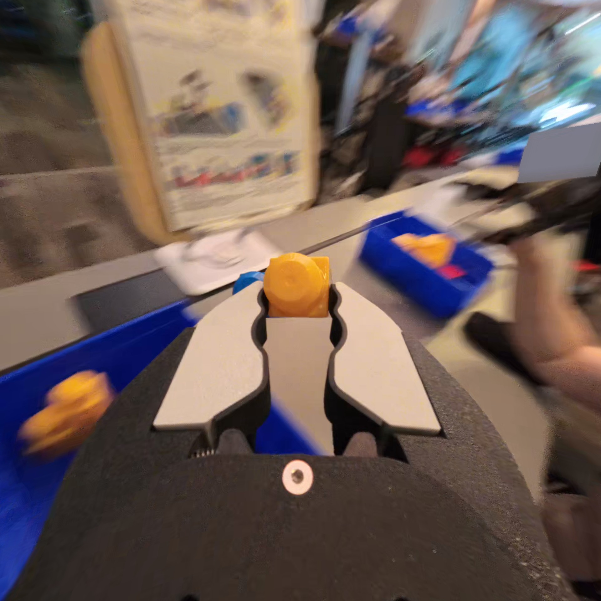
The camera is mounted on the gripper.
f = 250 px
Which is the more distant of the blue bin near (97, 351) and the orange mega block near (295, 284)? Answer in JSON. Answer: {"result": "blue bin"}
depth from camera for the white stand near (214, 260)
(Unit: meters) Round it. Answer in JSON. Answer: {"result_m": 0.54}
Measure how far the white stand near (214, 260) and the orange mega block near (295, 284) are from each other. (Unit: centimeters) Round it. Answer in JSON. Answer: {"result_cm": 47}
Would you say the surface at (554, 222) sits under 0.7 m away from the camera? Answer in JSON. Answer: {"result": true}
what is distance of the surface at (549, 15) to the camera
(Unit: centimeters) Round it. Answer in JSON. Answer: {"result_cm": 416}
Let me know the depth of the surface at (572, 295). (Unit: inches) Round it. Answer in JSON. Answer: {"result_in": 85}
